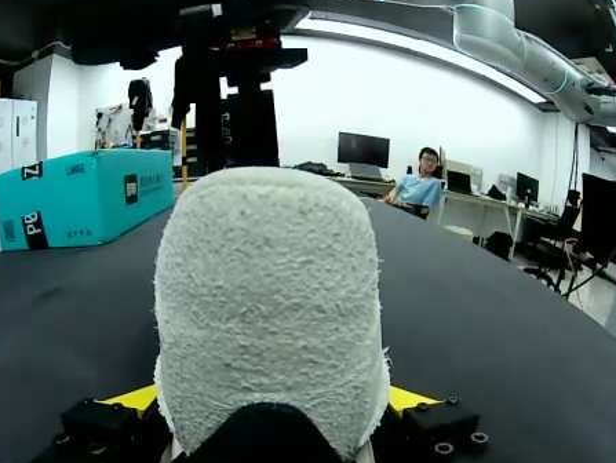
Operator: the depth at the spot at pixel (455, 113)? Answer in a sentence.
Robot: The camera is separated from the spot at pixel (455, 113) by 329.9 cm.
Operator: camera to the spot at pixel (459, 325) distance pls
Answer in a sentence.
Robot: Looking through the camera, the spot at pixel (459, 325) is about 22.5 cm away.
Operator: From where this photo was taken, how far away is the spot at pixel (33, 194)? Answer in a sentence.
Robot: From the lens, the spot at pixel (33, 194) is about 32.9 cm away.
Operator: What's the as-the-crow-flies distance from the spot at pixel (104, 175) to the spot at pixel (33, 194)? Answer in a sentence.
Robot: The spot at pixel (33, 194) lies at a distance from the spot at pixel (104, 175) of about 14.9 cm.
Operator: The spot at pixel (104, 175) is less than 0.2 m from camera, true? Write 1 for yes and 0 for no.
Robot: 0
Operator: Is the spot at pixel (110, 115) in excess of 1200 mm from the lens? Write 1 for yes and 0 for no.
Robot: 1
